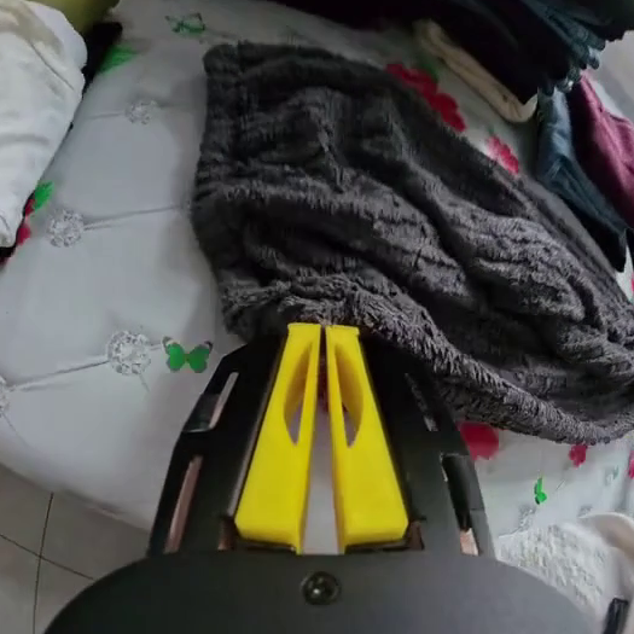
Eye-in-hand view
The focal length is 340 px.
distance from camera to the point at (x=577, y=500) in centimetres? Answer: 49.2 cm.
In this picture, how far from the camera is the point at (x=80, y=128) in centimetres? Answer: 30.4 cm.
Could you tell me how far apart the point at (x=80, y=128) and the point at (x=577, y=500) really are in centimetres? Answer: 99.7 cm.
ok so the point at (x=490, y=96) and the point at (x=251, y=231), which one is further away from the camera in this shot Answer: The point at (x=490, y=96).
